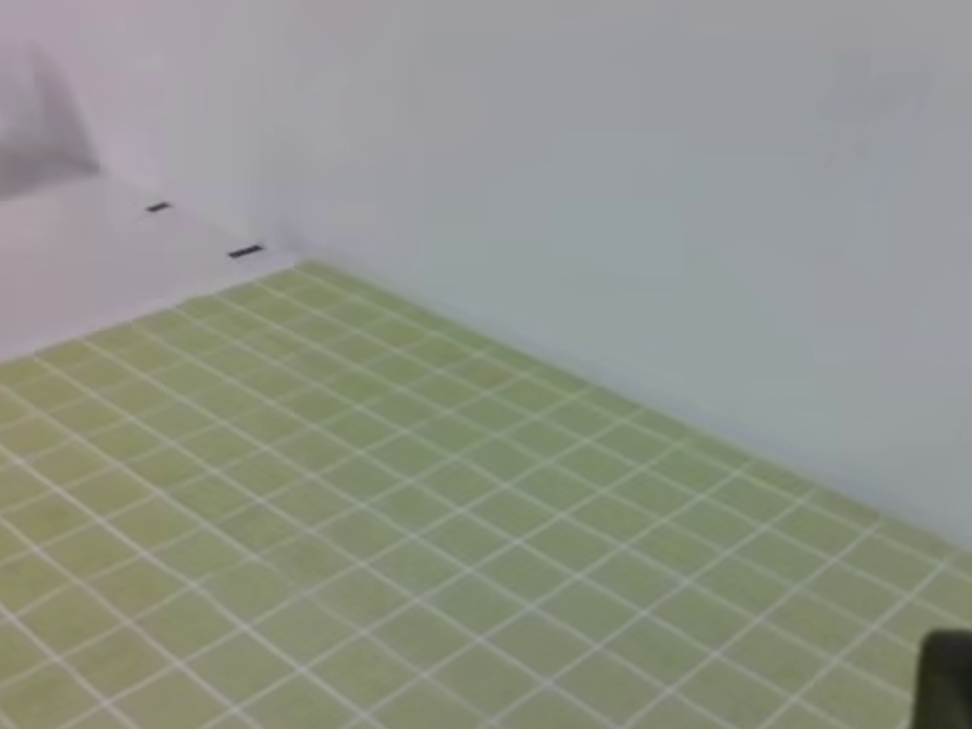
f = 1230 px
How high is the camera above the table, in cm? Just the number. 40.8
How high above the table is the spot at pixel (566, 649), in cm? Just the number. 0.0
